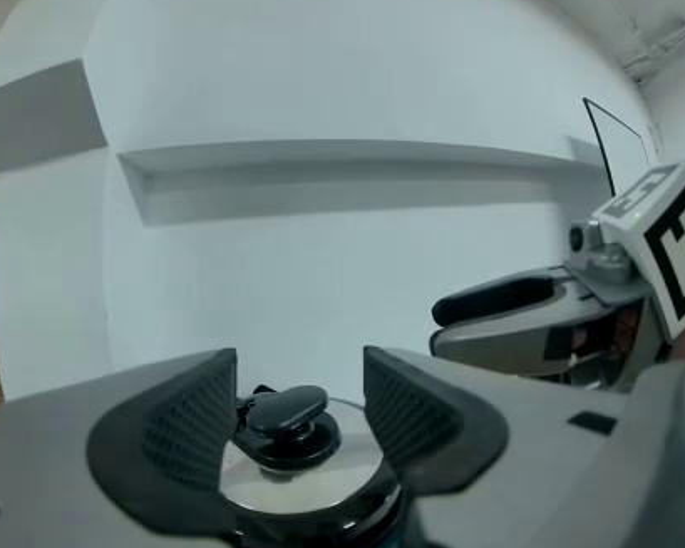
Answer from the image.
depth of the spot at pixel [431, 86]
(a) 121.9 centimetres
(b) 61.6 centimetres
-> b
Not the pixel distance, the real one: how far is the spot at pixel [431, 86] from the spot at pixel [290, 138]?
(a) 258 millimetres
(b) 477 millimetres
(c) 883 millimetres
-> b
